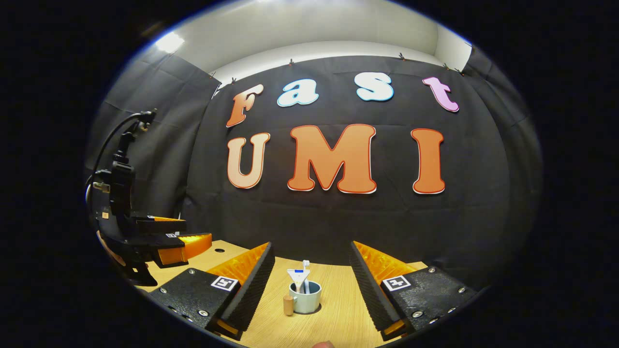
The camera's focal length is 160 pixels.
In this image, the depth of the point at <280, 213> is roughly 654 mm.
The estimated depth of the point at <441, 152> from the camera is 444 mm.
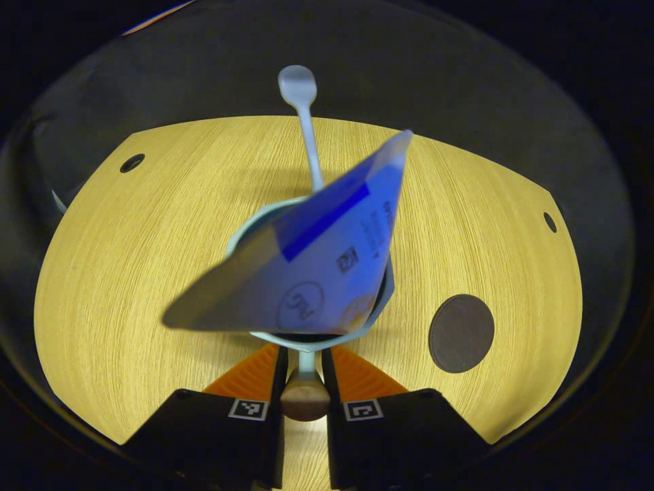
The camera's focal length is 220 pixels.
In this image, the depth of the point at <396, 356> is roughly 178 mm.
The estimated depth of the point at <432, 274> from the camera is 222 mm.
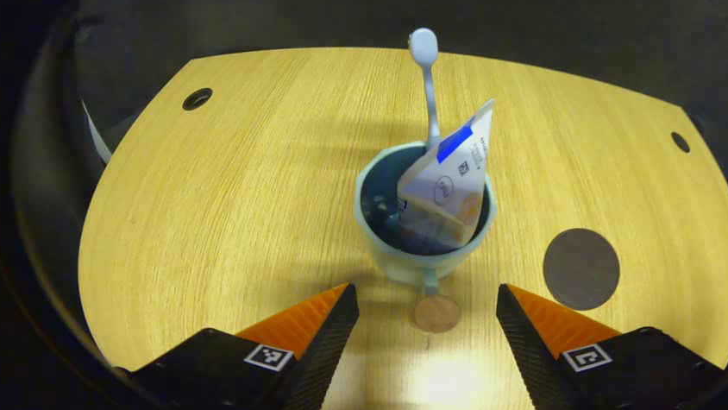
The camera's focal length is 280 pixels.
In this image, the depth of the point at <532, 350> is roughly 81 mm.
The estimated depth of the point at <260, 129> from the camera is 342 mm.
